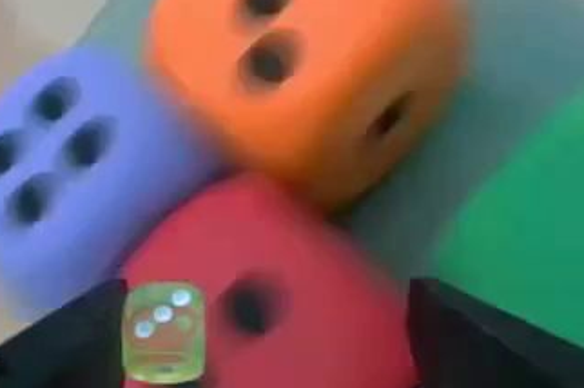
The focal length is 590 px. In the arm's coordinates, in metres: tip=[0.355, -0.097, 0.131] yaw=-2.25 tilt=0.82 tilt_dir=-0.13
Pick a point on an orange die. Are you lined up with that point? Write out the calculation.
Orange die: pixel (309, 38)
Spot straight below the gripper: (337, 327)
Offset right in the image ≈ -0.001 m
Offset up in the image ≈ 0.080 m
Image right, in the arm's axes = (cos(yaw), sin(yaw)) = (cos(-2.25), sin(-2.25)) = (-0.628, -0.778)
Image up, in the arm's axes = (-sin(yaw), cos(yaw)) = (0.778, -0.628)
Move = offset right × image right + offset up × image up = -0.001 × (-0.628, -0.778) + 0.080 × (0.778, -0.628) = (0.063, -0.049) m
Target = tip + move = (0.355, -0.097) + (0.063, -0.049) = (0.418, -0.146) m
Distance to move = √(0.063² + (-0.049)²) = 0.080 m
Lined up (within 0.02 m)? 0.080 ≥ 0.02, so no
